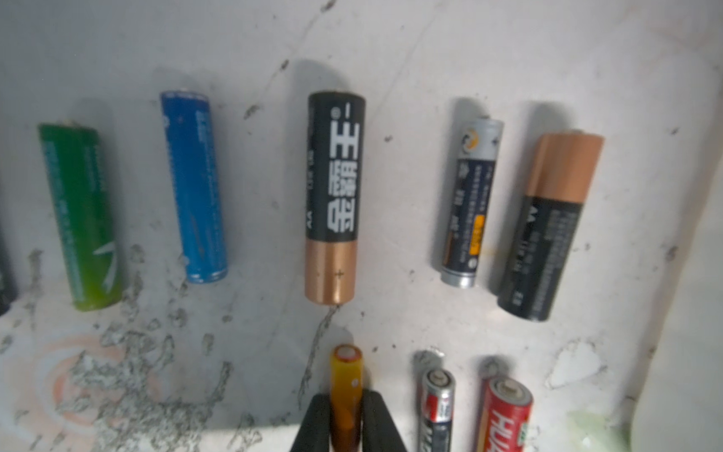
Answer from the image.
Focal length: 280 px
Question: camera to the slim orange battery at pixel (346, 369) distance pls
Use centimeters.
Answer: 8 centimeters.

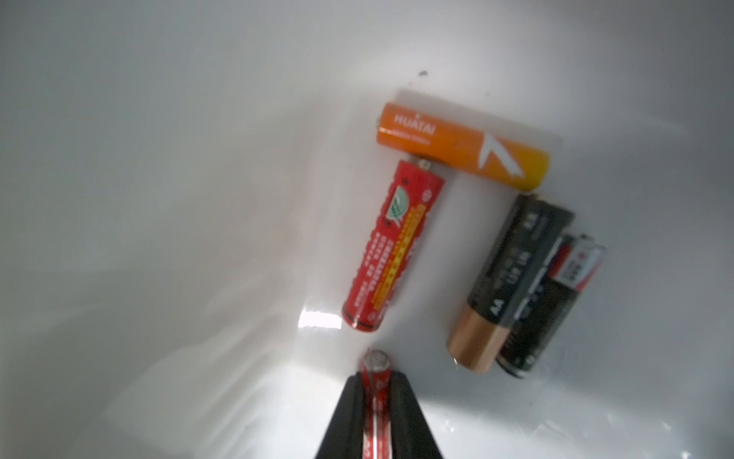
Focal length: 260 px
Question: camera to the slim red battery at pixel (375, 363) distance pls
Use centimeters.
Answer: 9 centimeters.

